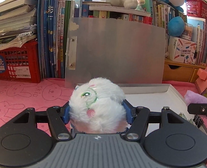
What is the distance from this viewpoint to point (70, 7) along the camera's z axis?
0.933 feet

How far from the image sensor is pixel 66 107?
11.5 cm

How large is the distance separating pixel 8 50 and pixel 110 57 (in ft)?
1.112

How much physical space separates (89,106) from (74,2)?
1.044ft

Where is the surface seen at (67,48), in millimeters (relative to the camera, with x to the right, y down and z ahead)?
(-106, -104, 318)

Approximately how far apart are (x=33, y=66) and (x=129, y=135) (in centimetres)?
35.5

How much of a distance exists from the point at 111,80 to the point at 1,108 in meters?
0.338

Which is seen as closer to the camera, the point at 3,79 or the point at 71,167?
the point at 71,167

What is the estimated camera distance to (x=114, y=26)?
0.320 metres

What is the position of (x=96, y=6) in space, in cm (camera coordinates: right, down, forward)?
(-2.0, -23.0, 29.3)

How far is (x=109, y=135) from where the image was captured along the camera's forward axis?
0.064 m

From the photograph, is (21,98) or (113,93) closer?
(113,93)

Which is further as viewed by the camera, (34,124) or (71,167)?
(34,124)

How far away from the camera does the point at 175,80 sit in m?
0.422

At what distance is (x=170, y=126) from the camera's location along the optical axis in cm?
6.6

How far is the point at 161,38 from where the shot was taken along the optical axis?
0.331 meters

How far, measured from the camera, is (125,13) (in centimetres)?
31.8
